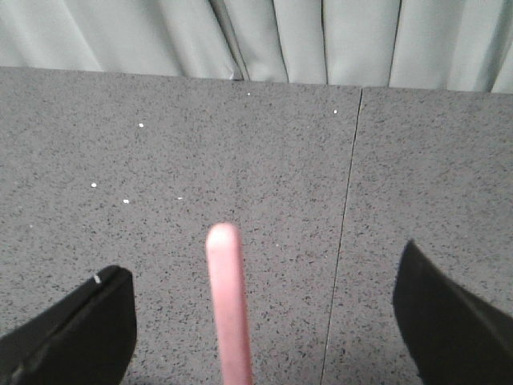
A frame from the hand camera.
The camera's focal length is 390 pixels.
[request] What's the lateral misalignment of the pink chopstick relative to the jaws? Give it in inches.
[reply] left 0.3 inches
